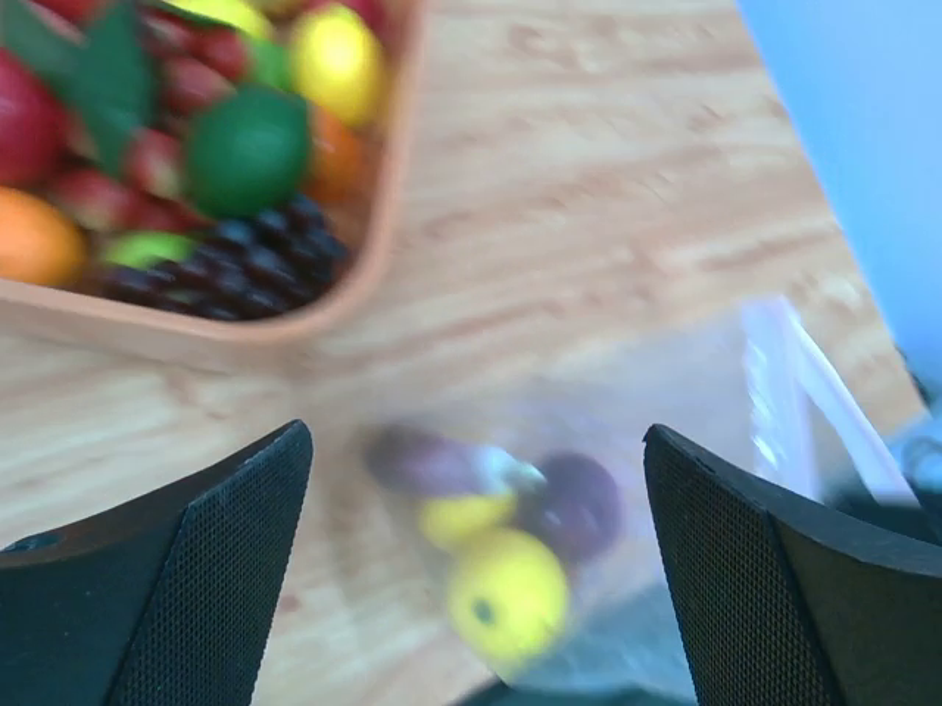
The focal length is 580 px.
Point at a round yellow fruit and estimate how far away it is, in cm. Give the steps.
Pixel: (508, 587)
Opposite edges: (461, 552), (555, 640)
Span in the image = sqrt((555 - 461)^2 + (640 - 552)^2) = 129 px
Real span ≈ 7.6 cm
Depth = focal length * real span / span in the image = 580 * 7.6 / 129 = 34.2 cm
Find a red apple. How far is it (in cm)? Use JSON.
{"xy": [31, 113], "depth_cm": 31.3}
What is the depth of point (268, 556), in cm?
11.8
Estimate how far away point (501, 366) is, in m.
0.502
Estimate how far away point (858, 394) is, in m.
0.669
